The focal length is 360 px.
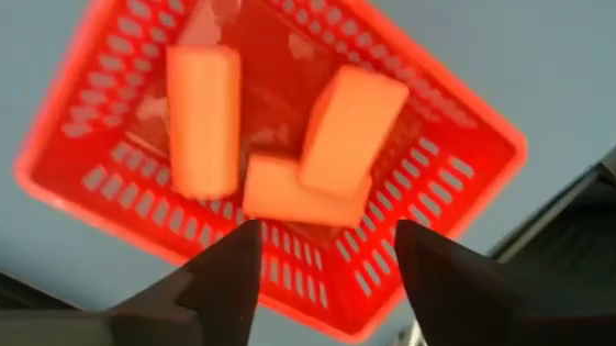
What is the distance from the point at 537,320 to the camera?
0.170 ft

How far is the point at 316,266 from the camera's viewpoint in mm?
196

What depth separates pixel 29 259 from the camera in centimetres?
19.0

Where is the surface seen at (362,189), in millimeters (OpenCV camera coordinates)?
(27, 8, 180)

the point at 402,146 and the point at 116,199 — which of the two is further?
the point at 402,146

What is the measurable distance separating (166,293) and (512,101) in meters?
0.205

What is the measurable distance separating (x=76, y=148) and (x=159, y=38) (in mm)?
57

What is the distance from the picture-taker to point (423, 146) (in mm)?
184

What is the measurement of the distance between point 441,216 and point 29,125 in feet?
0.650

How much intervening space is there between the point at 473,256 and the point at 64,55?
18.0 cm

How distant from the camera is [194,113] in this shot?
0.471 ft

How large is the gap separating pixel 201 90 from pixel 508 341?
0.127 metres

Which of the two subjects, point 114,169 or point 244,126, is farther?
point 244,126

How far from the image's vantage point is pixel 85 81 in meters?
0.120

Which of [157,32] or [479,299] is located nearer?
[479,299]

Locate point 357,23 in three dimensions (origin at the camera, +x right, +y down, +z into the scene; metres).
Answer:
(0.017, -0.052, 0.123)

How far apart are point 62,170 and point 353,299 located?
0.465 feet

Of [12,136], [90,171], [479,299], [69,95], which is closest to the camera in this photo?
[479,299]

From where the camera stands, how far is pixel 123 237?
13.5 centimetres

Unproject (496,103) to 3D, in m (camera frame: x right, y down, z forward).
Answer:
(0.104, -0.038, 0.199)

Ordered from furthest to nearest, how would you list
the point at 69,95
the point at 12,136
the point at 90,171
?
the point at 12,136 > the point at 90,171 > the point at 69,95

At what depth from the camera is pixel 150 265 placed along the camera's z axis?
20.3 centimetres

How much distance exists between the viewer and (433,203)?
167 mm
